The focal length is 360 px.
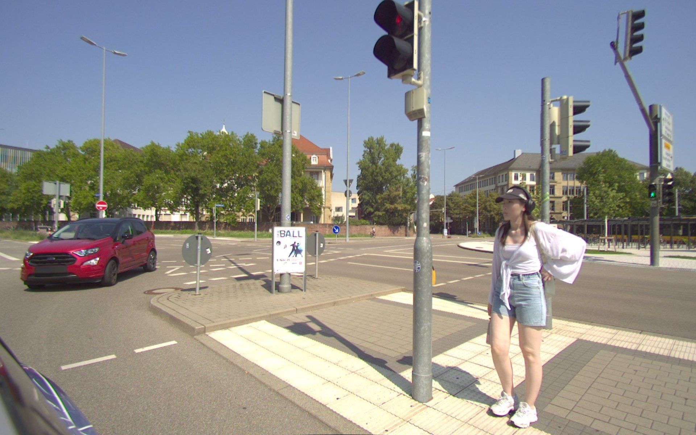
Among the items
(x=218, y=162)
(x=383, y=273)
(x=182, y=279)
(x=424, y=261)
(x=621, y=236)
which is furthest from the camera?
(x=218, y=162)

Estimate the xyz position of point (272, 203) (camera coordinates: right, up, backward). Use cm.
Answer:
(-1294, 222, -6691)

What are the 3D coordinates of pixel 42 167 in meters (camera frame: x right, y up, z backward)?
(-61.18, 9.65, -73.75)

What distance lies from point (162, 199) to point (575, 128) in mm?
69993

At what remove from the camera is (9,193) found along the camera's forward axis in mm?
74412

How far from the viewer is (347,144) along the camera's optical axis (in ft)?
88.8

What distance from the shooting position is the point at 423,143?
3023mm

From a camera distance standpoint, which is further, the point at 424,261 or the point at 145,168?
the point at 145,168

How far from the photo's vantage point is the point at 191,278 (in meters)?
10.0

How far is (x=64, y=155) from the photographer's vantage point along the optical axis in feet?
244

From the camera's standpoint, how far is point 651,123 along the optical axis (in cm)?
1308

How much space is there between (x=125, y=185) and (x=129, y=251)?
6650 cm

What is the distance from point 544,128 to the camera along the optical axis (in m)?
5.09

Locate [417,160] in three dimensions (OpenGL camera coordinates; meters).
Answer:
(0.62, 0.45, -3.01)

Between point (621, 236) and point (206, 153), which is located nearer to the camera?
point (621, 236)

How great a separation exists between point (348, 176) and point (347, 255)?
34.9 ft

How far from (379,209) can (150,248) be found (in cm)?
6783

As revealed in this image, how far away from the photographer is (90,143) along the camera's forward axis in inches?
2834

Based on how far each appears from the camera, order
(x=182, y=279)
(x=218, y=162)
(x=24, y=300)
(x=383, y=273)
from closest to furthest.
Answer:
(x=24, y=300), (x=182, y=279), (x=383, y=273), (x=218, y=162)

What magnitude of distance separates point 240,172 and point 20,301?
59.8m

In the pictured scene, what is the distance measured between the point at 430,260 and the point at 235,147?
57428 mm

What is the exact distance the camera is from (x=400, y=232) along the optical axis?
79.4 m

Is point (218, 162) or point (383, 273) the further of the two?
point (218, 162)
